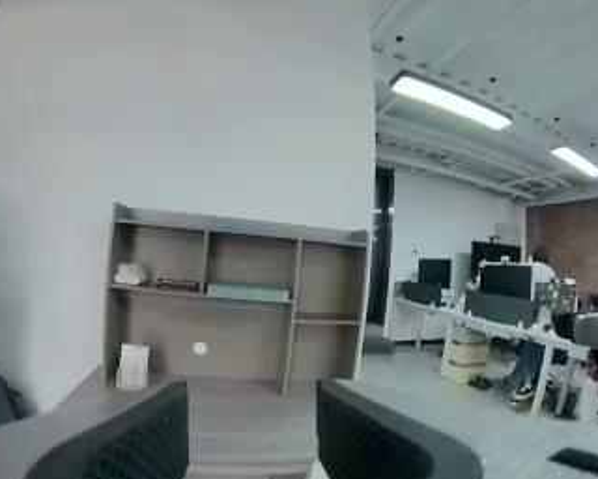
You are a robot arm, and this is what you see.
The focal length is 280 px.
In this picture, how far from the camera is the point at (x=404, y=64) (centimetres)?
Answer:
215.2 centimetres
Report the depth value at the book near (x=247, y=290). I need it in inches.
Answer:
32.7 inches
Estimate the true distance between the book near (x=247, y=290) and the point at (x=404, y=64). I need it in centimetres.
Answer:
234.5 centimetres
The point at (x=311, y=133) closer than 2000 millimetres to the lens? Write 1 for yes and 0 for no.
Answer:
1
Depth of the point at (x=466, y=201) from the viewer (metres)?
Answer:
4.557 metres
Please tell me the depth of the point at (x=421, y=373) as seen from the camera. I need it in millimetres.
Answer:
3027 millimetres
